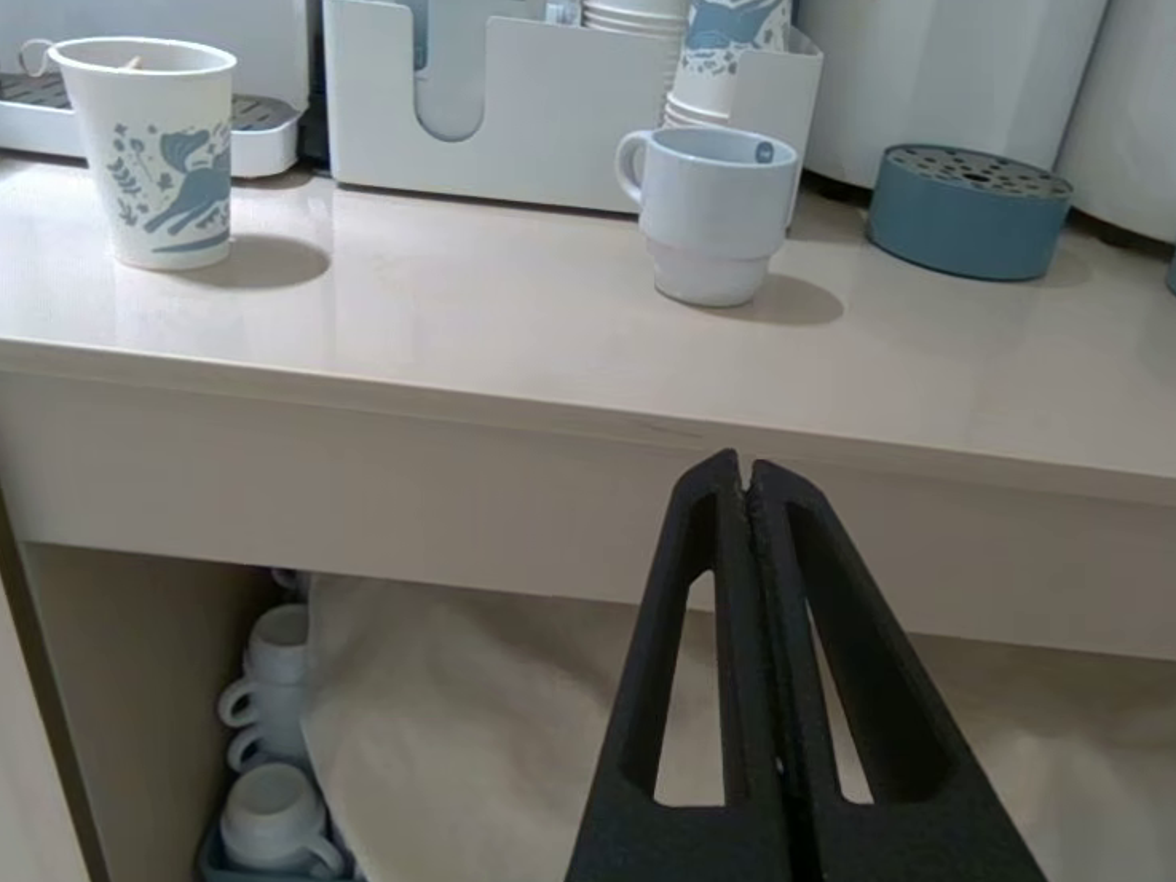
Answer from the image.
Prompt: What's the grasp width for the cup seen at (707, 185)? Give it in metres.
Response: My estimate is 0.074m.

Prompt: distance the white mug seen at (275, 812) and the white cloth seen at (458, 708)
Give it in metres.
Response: 0.162m or so.

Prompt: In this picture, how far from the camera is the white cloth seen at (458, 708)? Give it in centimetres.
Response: The camera is 72.0cm from the white cloth seen at (458, 708).

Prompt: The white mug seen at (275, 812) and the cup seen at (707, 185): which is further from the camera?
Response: That's the white mug.

